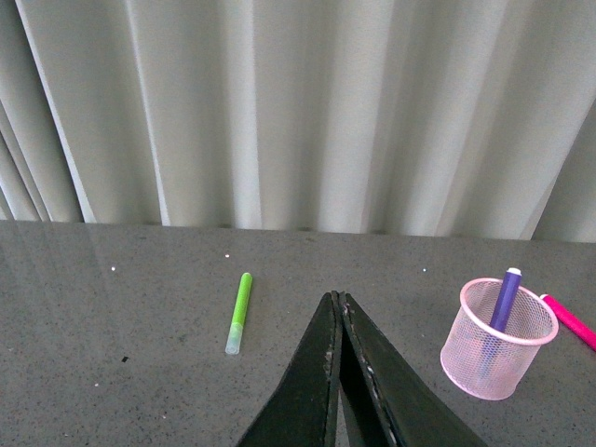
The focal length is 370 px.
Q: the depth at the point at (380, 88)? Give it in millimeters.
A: 522 millimeters
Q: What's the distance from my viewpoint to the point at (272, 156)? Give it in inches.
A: 22.9 inches
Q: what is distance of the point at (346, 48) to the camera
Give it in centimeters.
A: 50.4 centimeters
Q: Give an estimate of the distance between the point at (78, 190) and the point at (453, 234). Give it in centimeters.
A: 66.3 centimeters
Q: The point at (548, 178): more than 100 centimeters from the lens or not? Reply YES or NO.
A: NO
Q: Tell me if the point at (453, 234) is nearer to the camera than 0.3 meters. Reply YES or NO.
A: NO
